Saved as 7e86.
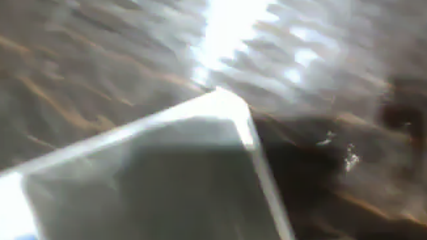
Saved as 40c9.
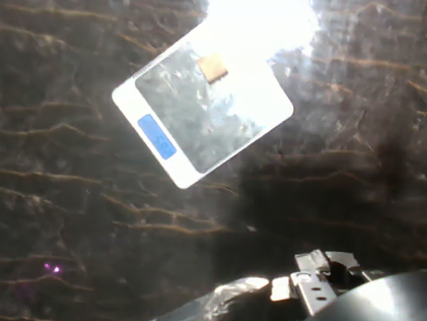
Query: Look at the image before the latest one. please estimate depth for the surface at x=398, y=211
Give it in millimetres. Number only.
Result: 281
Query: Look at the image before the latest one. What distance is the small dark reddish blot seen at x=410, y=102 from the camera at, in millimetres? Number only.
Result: 275
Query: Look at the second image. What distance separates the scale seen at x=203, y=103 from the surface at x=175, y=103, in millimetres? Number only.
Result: 24
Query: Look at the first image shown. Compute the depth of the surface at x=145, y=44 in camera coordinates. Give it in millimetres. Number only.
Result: 272
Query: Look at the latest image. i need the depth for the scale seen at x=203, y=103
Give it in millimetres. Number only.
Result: 407
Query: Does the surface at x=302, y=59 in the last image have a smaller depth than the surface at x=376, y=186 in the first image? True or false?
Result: false
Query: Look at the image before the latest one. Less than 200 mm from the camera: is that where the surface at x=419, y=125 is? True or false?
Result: false
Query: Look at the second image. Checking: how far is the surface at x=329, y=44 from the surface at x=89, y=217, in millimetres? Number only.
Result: 271
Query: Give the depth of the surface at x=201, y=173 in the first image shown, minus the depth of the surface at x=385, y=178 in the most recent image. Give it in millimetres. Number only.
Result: -137
